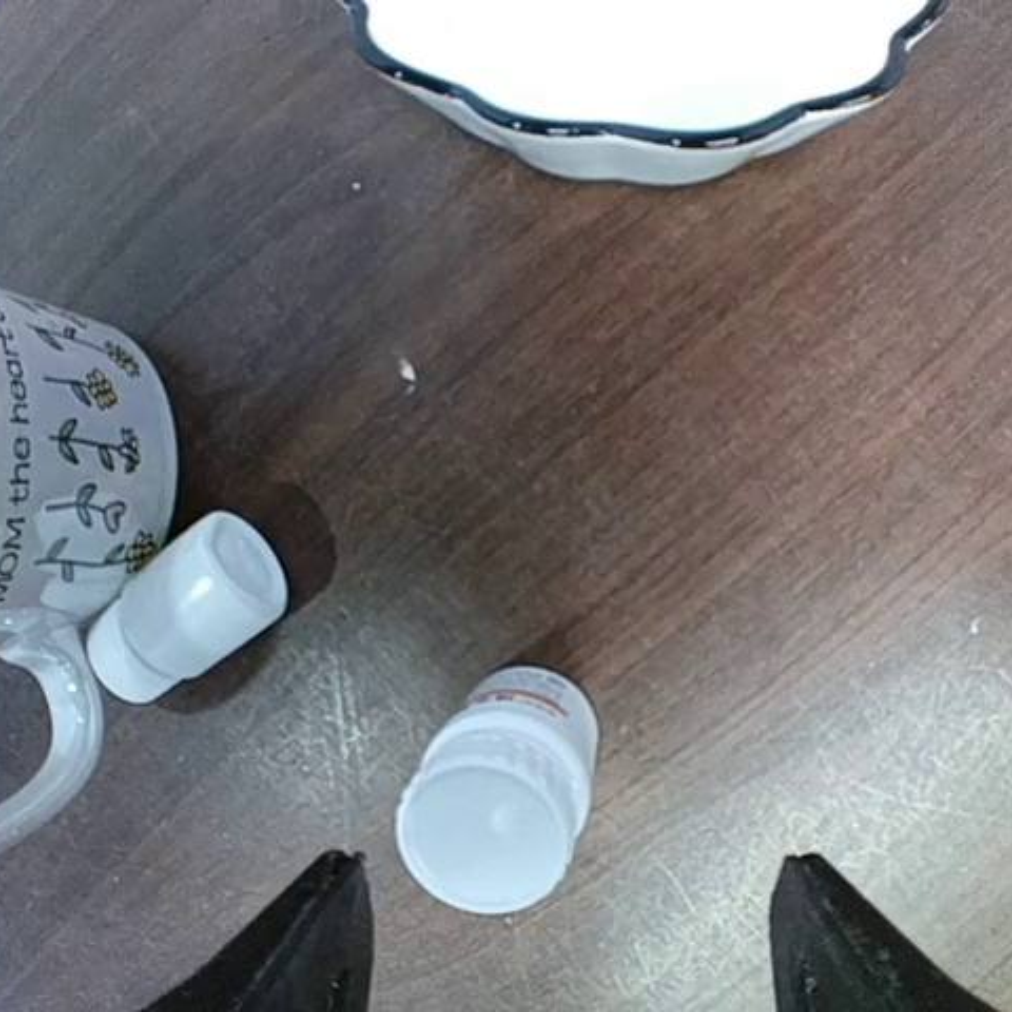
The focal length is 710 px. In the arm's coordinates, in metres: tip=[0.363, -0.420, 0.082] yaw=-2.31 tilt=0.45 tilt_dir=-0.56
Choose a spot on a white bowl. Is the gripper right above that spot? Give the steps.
White bowl: pixel (669, 95)
Going straight down, the gripper lands at: (578, 857)
Gap right in the picture ~ 0.016 m
Gap up in the picture ~ 0.132 m
Picture right, in the arm's axes = (cos(yaw), sin(yaw)) = (cos(-2.31), sin(-2.31)) = (-0.674, -0.739)
Picture up, in the arm's axes = (-sin(yaw), cos(yaw)) = (0.739, -0.674)
Move = gap right * picture right + gap up * picture up = 0.016 * (-0.674, -0.739) + 0.132 * (0.739, -0.674) = (0.087, -0.101) m
New position = tip + move = (0.363, -0.420) + (0.087, -0.101) = (0.450, -0.521) m
Distance to move = sqrt(0.087**2 + (-0.101)**2) = 0.133 m
Lined up (within 0.02 m)? 0.133 >= 0.02, so no
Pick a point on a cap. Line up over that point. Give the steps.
Cap: pixel (216, 589)
Going straight down, the gripper lands at: (578, 857)
Gap right in the picture ~ -0.081 m
Gap up in the picture ~ 0.040 m
Picture right, in the arm's axes = (cos(yaw), sin(yaw)) = (cos(-2.31), sin(-2.31)) = (-0.674, -0.739)
Picture up, in the arm's axes = (-sin(yaw), cos(yaw)) = (0.739, -0.674)
Move = gap right * picture right + gap up * picture up = -0.081 * (-0.674, -0.739) + 0.040 * (0.739, -0.674) = (0.084, 0.033) m
New position = tip + move = (0.363, -0.420) + (0.084, 0.033) = (0.447, -0.387) m
Distance to move = sqrt(0.084**2 + 0.033**2) = 0.090 m
Lined up already (within 0.02 m)? 0.090 >= 0.02, so no
